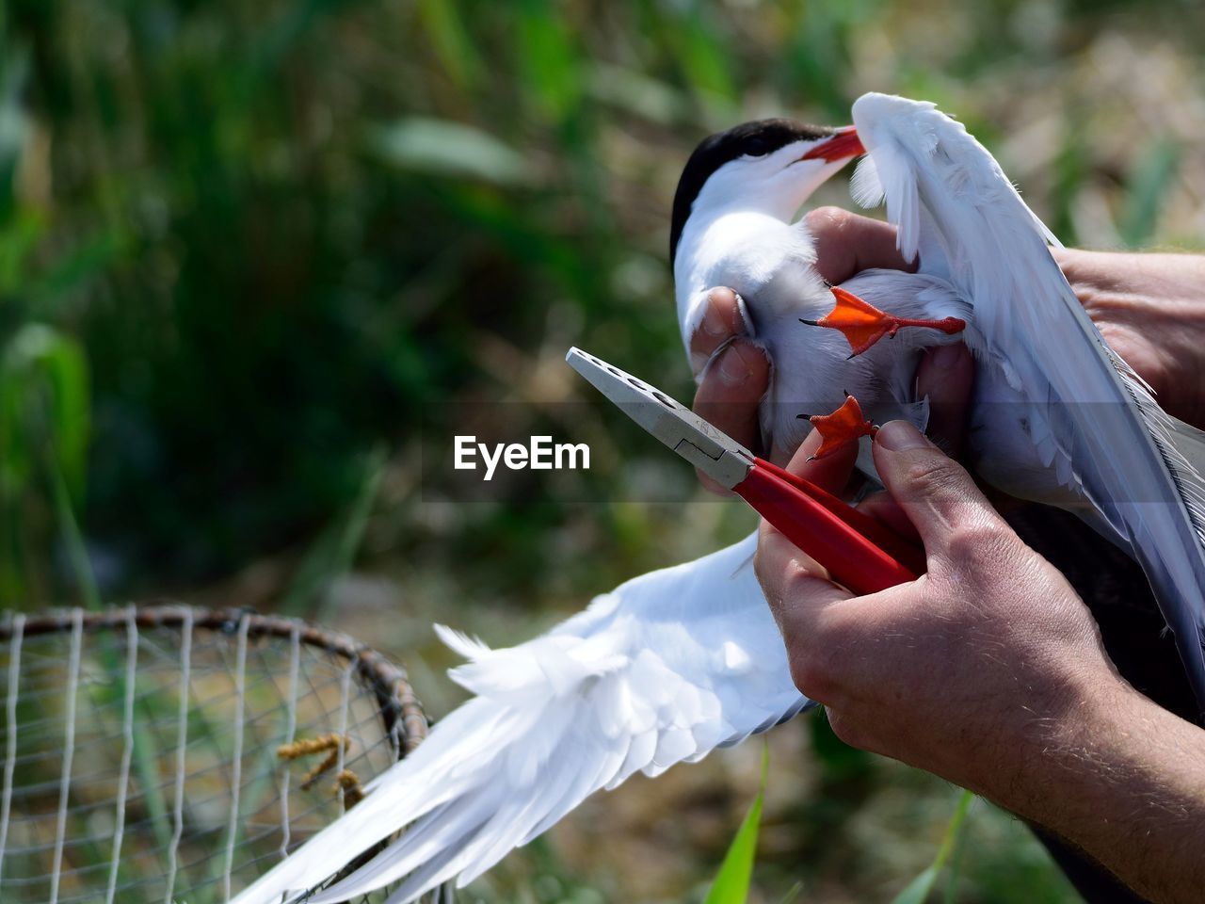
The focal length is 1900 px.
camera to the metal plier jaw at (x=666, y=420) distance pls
around 63.2 centimeters
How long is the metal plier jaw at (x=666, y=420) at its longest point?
around 7.2 centimeters
